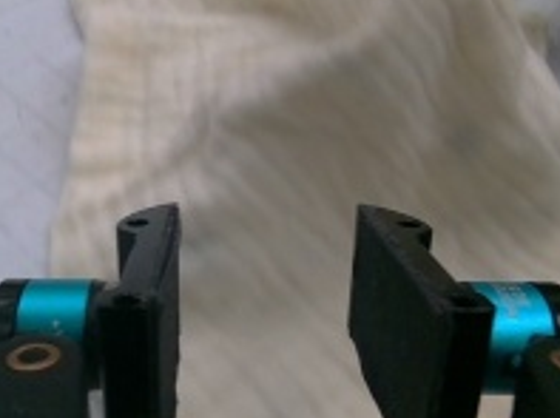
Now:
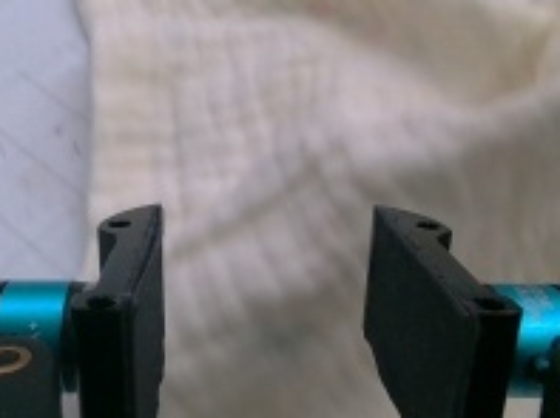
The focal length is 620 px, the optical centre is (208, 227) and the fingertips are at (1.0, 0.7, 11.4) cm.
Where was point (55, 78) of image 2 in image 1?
[64, 60]
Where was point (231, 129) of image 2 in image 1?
[188, 101]
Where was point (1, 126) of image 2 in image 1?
[19, 96]
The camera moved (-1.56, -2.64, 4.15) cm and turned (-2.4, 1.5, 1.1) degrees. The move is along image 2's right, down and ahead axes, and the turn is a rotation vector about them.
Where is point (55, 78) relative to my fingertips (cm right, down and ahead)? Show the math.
In image 1: (64, 60)
Lens distortion: small
Without the rotation = (64, 60) rotated by (2.4, -1.5, -1.1) degrees = (41, 34)
Parallax in y = 34 - 78 = -44 px
Pixels from centre = 34 - 227 = -193 px
Depth = (focal length * move down - pixels from centre * move ahead) / parallax = (620 * (-2.64) - (-193) * 4.15) / (-44) = (-1636.8 - (-800.95)) / (-44) = -835.85 / (-44) = 19.0 cm
Right of the camera = (x - centre x) * depth / focal length = (55 - 208) * 19.0 / 620 = -4.7 cm
Down from the camera = (y - centre y) * depth / focal length = (78 - 227) * 19.0 / 620 = -4.6 cm
From the fingertips = (right, down, depth) - fingertips = (-4.7, -4.6, 19.0) - (1.0, 0.7, 11.4) = (-5.7, -5.3, 7.6) cm
Would closing now pinch that exact spot? no
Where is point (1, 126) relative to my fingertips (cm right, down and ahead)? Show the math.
In image 1: (19, 96)
Lens distortion: small
Without the rotation = (19, 96) rotated by (2.4, -1.5, -1.1) degrees = (-4, 71)
Parallax in y = 71 - 126 = -55 px
Pixels from centre = 71 - 227 = -156 px
Depth = (focal length * move down - pixels from centre * move ahead) / parallax = (620 * (-2.64) - (-156) * 4.15) / (-55) = (-1636.8 - (-647.4)) / (-55) = -989.4 / (-55) = 18.0 cm
Right of the camera = (x - centre x) * depth / focal length = (1 - 208) * 18.0 / 620 = -6.0 cm
Down from the camera = (y - centre y) * depth / focal length = (126 - 227) * 18.0 / 620 = -2.9 cm
From the fingertips = (right, down, depth) - fingertips = (-6.0, -2.9, 18.0) - (1.0, 0.7, 11.4) = (-7.0, -3.6, 6.6) cm
Would closing now pinch that exact spot? no
